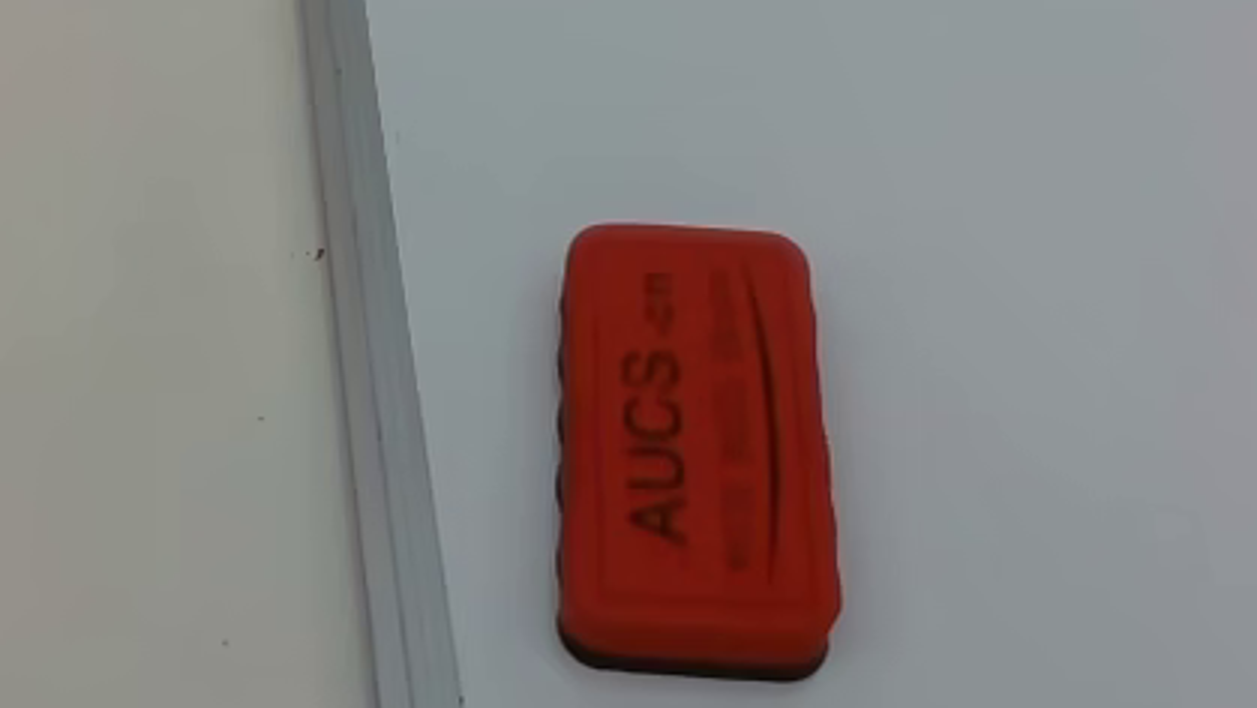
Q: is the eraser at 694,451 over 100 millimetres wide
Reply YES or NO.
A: NO
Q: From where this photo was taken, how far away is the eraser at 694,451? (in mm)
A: 320
